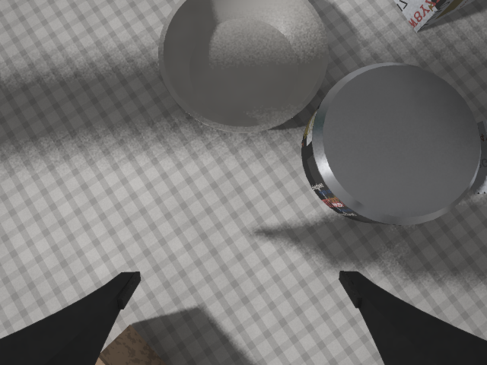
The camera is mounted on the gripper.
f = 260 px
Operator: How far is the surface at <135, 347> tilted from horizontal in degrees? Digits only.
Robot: 90
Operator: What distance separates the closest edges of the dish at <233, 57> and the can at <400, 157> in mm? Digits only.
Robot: 5
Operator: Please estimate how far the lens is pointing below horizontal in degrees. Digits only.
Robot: 83
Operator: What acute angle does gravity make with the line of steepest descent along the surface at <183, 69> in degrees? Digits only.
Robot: 42
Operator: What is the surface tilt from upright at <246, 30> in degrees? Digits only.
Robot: 90
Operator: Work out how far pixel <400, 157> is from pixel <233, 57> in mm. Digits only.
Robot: 116
